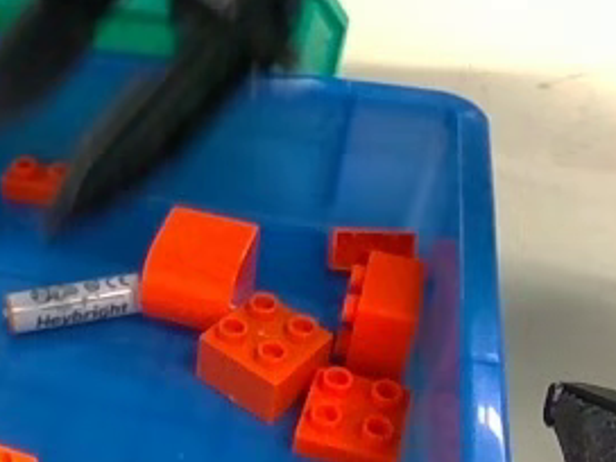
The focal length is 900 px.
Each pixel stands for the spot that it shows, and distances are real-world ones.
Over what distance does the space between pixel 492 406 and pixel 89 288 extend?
134 mm

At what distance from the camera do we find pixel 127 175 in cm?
23.5

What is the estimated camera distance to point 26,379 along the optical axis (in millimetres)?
259

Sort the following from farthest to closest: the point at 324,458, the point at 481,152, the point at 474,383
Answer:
the point at 481,152, the point at 324,458, the point at 474,383

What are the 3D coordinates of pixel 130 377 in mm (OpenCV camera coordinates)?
(-54, 45, 266)

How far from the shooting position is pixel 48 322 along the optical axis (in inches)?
10.68

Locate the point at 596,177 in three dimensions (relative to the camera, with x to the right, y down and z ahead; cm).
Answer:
(12.6, -2.2, 42.4)

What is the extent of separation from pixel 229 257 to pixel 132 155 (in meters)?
0.057

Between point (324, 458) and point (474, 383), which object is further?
point (324, 458)

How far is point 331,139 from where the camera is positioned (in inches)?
12.84

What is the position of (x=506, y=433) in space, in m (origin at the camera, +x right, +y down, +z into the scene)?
(0.043, 0.045, 0.201)

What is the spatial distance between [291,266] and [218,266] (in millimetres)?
49

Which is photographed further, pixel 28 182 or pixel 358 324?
pixel 28 182

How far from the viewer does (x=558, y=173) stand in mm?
420

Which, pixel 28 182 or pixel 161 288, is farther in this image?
pixel 28 182

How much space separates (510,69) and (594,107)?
50 millimetres

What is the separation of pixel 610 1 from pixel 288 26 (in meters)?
0.422

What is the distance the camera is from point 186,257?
276 mm

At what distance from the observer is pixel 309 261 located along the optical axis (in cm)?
32.2

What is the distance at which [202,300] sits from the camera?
270 millimetres

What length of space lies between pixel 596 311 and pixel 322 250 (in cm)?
10.1

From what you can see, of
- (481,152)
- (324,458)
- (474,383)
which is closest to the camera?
(474,383)

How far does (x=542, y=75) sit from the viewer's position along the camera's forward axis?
0.507 m
